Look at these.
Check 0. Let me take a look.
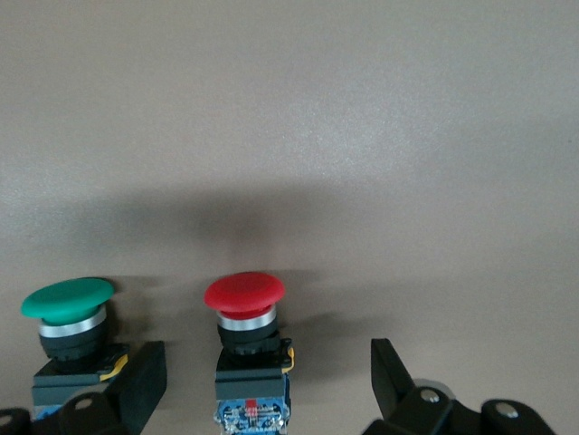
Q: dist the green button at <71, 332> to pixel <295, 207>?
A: Around 0.124 m.
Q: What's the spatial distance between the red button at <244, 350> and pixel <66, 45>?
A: Straight line: 0.176 m.
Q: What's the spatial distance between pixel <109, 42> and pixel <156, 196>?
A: Roughly 0.080 m.
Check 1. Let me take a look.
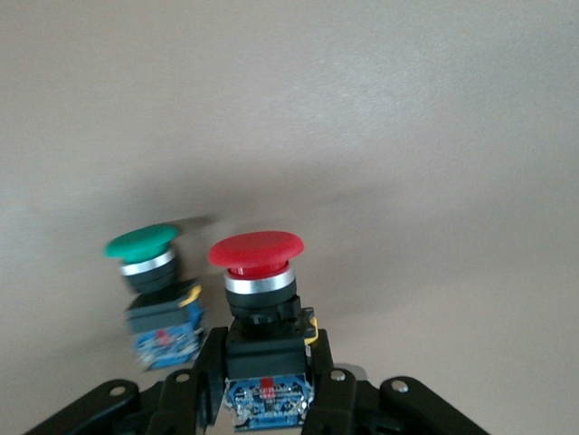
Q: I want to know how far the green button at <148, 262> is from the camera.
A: It's roughly 0.191 m from the lens.
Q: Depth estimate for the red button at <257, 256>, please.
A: I'd estimate 0.135 m.
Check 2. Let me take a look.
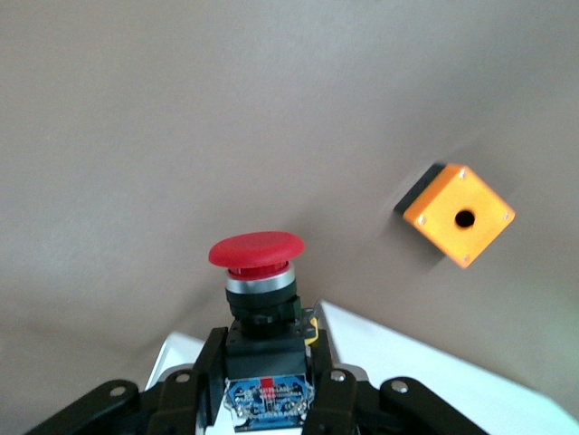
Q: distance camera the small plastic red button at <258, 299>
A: 0.138 m, roughly.
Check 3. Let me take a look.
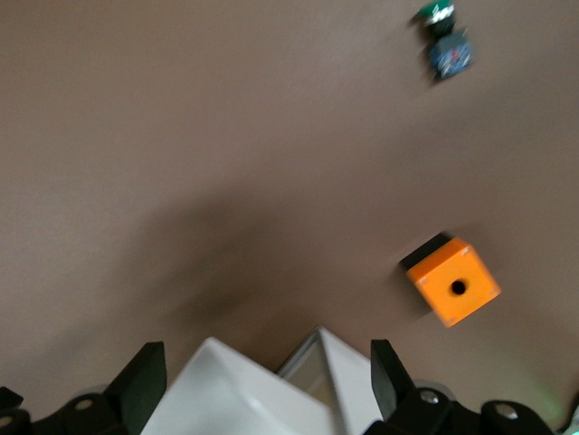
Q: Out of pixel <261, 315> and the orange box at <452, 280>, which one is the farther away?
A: Pixel <261, 315> is further.
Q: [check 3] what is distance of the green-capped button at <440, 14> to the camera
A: I'd estimate 0.370 m.
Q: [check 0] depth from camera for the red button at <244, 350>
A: The camera is 0.169 m from the red button at <244, 350>.
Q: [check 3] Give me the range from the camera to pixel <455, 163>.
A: Somewhere near 0.437 m.
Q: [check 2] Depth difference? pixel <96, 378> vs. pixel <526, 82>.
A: Estimated 0.064 m.
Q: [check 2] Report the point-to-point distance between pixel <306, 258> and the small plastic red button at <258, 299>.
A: Roughly 0.279 m in a straight line.
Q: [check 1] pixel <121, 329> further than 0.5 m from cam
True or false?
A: false
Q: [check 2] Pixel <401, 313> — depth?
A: Pixel <401, 313> sits about 0.438 m away.
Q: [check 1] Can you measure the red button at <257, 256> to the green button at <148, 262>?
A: About 0.086 m, straight-line.
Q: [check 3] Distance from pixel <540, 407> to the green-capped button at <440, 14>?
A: About 0.580 m.
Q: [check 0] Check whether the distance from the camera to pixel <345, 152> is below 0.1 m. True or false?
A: false
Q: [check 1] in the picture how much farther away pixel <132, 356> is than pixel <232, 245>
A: Something like 0.083 m.
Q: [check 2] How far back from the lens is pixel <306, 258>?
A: It's roughly 0.415 m from the lens.
